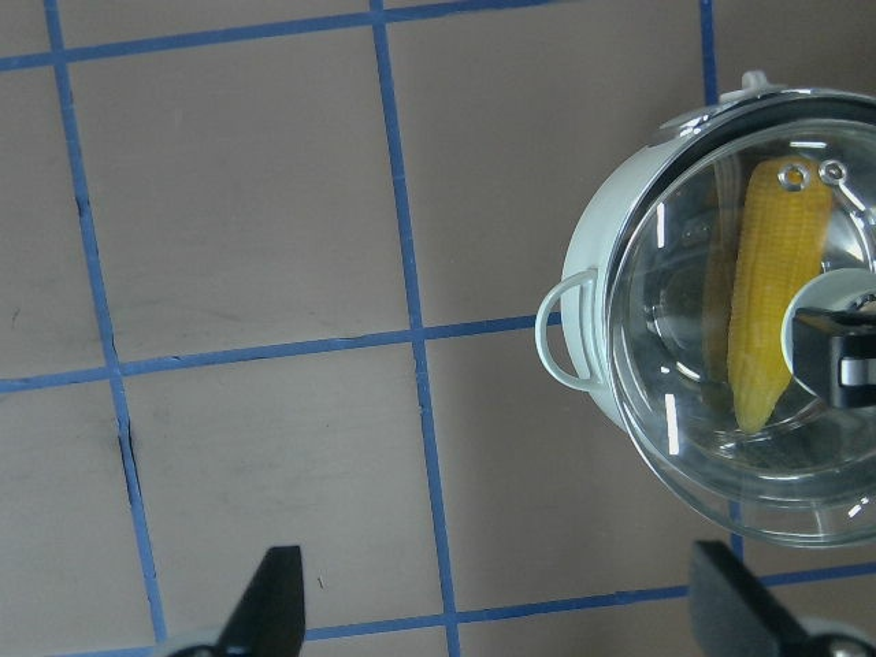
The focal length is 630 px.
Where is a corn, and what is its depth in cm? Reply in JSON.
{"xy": [768, 301], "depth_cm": 40.1}
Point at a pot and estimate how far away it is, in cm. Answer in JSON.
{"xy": [583, 294], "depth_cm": 38.4}
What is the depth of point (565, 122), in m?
0.48
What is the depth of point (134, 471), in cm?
50.8
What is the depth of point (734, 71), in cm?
47.4
